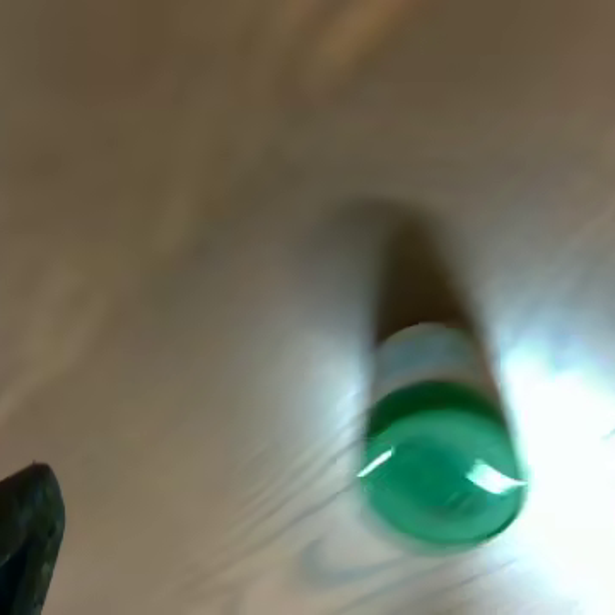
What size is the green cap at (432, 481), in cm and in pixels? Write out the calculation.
Physical span ≈ 5.5 cm
Opposite edges: (369, 503), (515, 454)
Span in pixels = sqrt((515 - 369)^2 + (503 - 454)^2) = 154 px
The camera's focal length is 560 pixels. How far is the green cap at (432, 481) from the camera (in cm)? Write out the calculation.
Depth = focal length * physical span / span in pixels = 560 * 5.5 / 154 = 20.0 cm
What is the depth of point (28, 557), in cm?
8.0
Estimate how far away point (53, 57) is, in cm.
25.3
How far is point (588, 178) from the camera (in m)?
0.243
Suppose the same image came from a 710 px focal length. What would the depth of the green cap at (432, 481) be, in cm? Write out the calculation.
Depth = focal length * physical span / span in pixels = 710 * 5.5 / 154 = 25.4 cm
